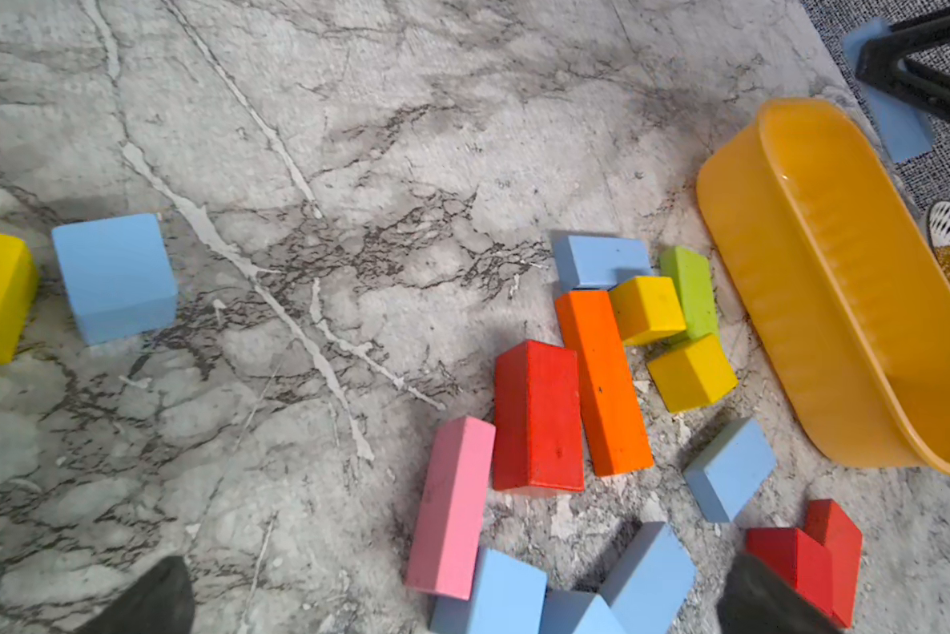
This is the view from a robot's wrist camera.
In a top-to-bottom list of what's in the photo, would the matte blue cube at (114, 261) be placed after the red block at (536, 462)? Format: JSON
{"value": "no"}
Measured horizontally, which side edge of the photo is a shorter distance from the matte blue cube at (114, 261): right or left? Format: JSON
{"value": "left"}
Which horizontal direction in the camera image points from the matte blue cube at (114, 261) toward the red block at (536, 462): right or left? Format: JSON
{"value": "right"}
